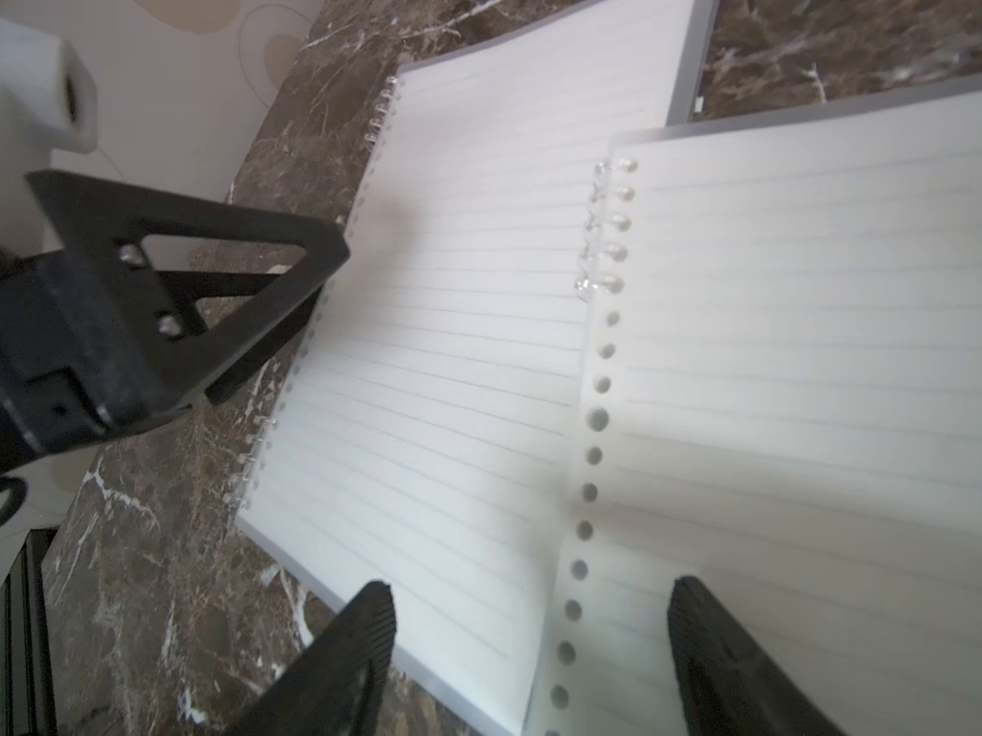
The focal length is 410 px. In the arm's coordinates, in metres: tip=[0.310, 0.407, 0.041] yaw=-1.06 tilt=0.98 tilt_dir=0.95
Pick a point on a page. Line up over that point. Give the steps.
Page: pixel (850, 415)
Where the gripper would land: (586, 590)
Error right in the image: about 0.071 m
Error up in the image: about 0.038 m
Image right, in the arm's axes = (cos(yaw), sin(yaw)) = (cos(-1.06), sin(-1.06)) = (0.489, -0.872)
Image up, in the arm's axes = (-sin(yaw), cos(yaw)) = (0.872, 0.489)
Move = error right * image right + error up * image up = 0.071 * (0.489, -0.872) + 0.038 * (0.872, 0.489) = (0.068, -0.043) m
New position = tip + move = (0.310, 0.407) + (0.068, -0.043) = (0.378, 0.364) m
Distance to move = sqrt(0.068^2 + (-0.043)^2) = 0.080 m
Lined up already (within 0.02 m)? 0.080 >= 0.02, so no
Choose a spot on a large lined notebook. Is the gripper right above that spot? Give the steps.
Large lined notebook: pixel (814, 415)
Where the gripper would land: (586, 590)
Error right in the image: about 0.063 m
Error up in the image: about 0.039 m
Image right, in the arm's axes = (cos(yaw), sin(yaw)) = (cos(-1.06), sin(-1.06)) = (0.489, -0.872)
Image up, in the arm's axes = (-sin(yaw), cos(yaw)) = (0.872, 0.489)
Move = error right * image right + error up * image up = 0.063 * (0.489, -0.872) + 0.039 * (0.872, 0.489) = (0.065, -0.036) m
New position = tip + move = (0.310, 0.407) + (0.065, -0.036) = (0.375, 0.371) m
Distance to move = sqrt(0.065^2 + (-0.036)^2) = 0.074 m
Lined up (within 0.02 m)? 0.074 >= 0.02, so no
